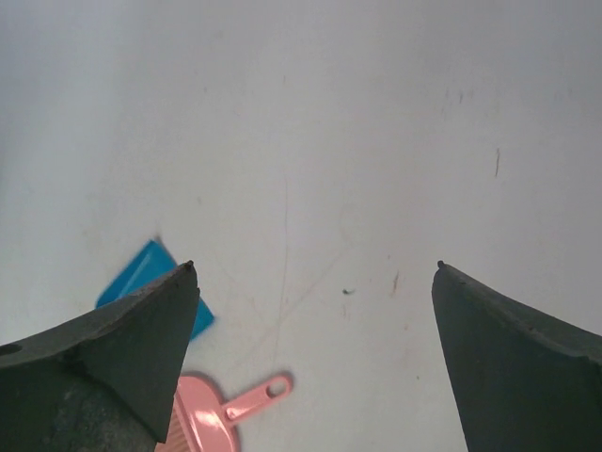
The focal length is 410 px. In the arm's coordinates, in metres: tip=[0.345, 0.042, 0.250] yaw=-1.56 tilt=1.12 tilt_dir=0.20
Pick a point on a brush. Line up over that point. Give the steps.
Brush: pixel (218, 414)
Where the gripper would land: (411, 290)
Gap right in the picture ≈ -0.201 m
Gap up in the picture ≈ -0.124 m
Picture right, in the arm's axes = (cos(yaw), sin(yaw)) = (cos(-1.56), sin(-1.56)) = (0.011, -1.000)
Picture up, in the arm's axes = (-sin(yaw), cos(yaw)) = (1.000, 0.011)
Move = gap right · picture right + gap up · picture up = -0.201 · (0.011, -1.000) + (-0.124) · (1.000, 0.011) = (-0.126, 0.200) m
Target = tip + move = (0.345, 0.042) + (-0.126, 0.200) = (0.219, 0.242) m
Distance to move = √((-0.126)² + 0.200²) = 0.236 m
Lined up to begin with (within 0.02 m)? 0.236 ≥ 0.02, so no
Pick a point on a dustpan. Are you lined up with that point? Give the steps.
Dustpan: pixel (138, 268)
Where the gripper would land: (411, 290)
Gap right in the picture ≈ -0.314 m
Gap up in the picture ≈ 0.029 m
Picture right, in the arm's axes = (cos(yaw), sin(yaw)) = (cos(-1.56), sin(-1.56)) = (0.011, -1.000)
Picture up, in the arm's axes = (-sin(yaw), cos(yaw)) = (1.000, 0.011)
Move = gap right · picture right + gap up · picture up = -0.314 · (0.011, -1.000) + 0.029 · (1.000, 0.011) = (0.026, 0.314) m
Target = tip + move = (0.345, 0.042) + (0.026, 0.314) = (0.371, 0.356) m
Distance to move = √(0.026² + 0.314²) = 0.315 m
Lined up (within 0.02 m)? 0.315 ≥ 0.02, so no
